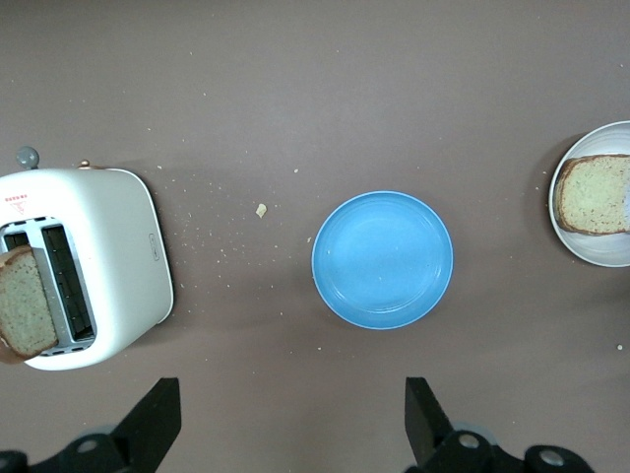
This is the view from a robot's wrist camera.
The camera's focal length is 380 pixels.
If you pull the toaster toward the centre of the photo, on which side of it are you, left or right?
Right.
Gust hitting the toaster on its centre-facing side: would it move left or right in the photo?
Left.
